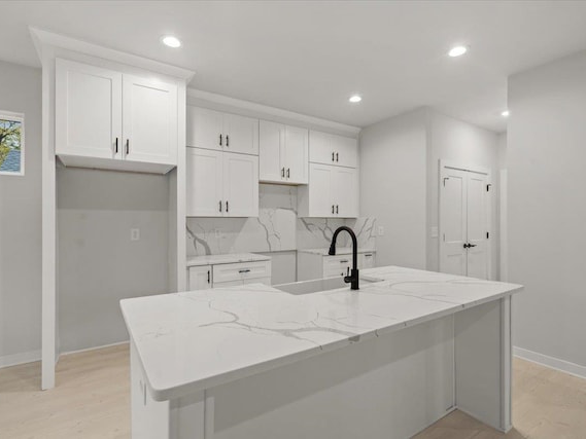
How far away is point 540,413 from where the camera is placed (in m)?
2.05

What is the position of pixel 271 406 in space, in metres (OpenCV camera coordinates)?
(-0.08, 0.73, 1.25)

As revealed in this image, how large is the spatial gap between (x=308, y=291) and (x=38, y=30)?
262 cm

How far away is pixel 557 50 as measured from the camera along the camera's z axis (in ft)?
8.41

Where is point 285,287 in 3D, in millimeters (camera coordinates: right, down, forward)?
(-44, 429, 2032)

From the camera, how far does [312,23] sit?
88.3 inches

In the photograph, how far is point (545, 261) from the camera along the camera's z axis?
2735 mm

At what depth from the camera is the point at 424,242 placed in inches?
149

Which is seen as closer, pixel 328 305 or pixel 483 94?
pixel 328 305

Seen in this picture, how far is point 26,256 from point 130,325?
242 centimetres

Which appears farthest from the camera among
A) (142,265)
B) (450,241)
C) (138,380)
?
(450,241)

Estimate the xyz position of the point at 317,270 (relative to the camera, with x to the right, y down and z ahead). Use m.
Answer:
(0.32, 0.66, 4.10)

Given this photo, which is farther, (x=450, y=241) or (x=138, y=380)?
(x=450, y=241)

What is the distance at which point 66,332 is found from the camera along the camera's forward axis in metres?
3.02

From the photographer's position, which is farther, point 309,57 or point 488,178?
point 488,178

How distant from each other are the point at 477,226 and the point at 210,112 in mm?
3839

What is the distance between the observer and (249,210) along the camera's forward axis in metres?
3.69

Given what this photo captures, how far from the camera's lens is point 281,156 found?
3.97 m

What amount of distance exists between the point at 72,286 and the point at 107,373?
921 millimetres

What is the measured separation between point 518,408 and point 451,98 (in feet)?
9.89

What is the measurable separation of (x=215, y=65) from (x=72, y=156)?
139 centimetres

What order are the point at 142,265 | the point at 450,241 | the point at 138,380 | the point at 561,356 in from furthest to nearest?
the point at 450,241, the point at 142,265, the point at 561,356, the point at 138,380

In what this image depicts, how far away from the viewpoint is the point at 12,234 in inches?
111
